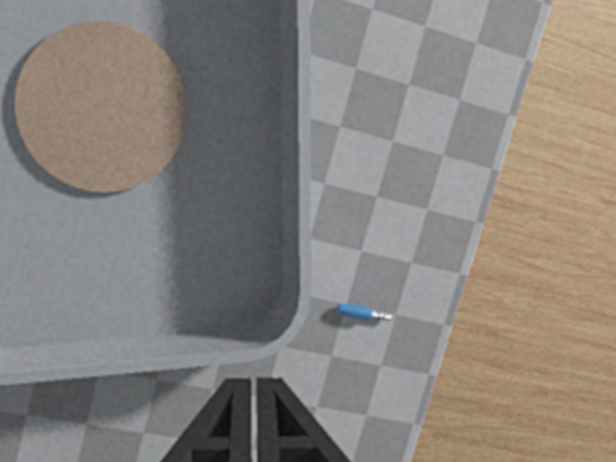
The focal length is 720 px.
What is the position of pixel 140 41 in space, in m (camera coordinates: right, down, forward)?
(-0.088, -0.099, 0.374)

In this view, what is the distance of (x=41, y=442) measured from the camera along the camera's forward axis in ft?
1.324

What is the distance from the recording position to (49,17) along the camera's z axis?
1.192 ft

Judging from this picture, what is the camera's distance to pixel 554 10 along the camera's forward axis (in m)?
1.322

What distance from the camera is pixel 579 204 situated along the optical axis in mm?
1408

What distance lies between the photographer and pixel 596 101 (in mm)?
1378

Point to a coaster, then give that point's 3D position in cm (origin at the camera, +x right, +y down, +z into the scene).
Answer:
(101, 106), at (-10.9, -6.5, 37.4)

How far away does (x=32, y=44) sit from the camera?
0.363m

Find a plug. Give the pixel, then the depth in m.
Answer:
(360, 313), 0.434 m

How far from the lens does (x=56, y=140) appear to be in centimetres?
37.1

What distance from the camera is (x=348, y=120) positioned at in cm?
42.0
